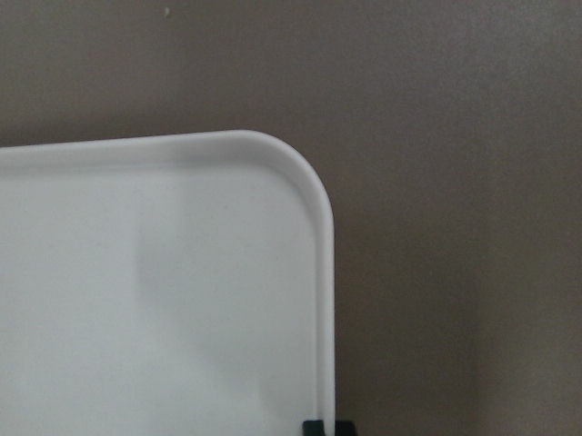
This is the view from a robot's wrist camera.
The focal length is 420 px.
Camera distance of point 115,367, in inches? 7.4 inches.
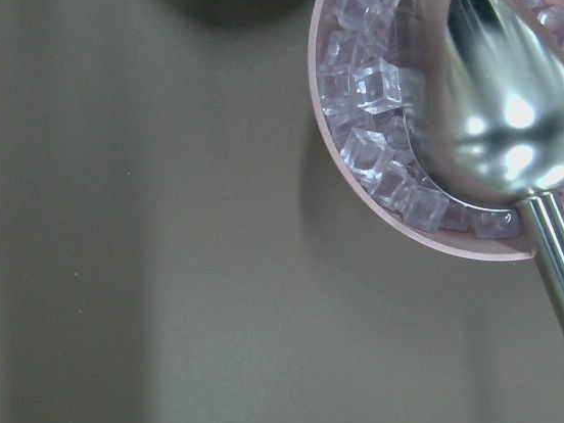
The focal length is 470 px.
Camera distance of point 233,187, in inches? 12.7 inches.
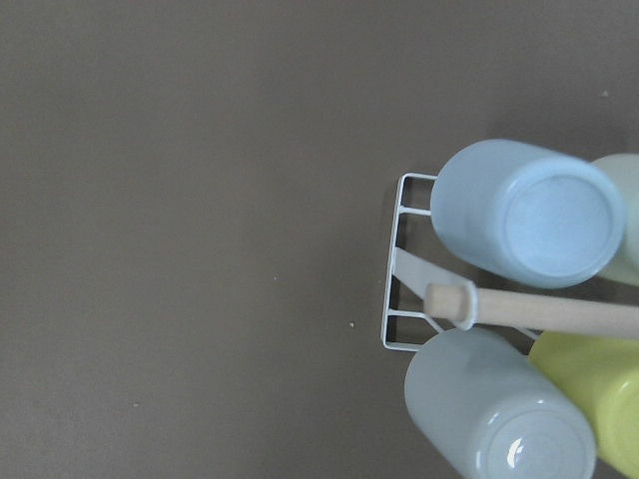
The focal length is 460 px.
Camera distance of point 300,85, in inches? 13.5 inches.
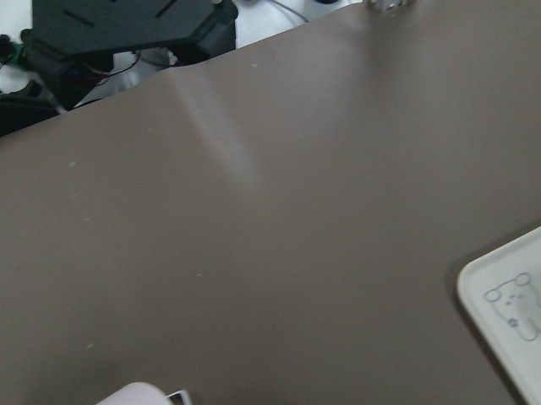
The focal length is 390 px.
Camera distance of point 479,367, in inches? 16.2 inches.
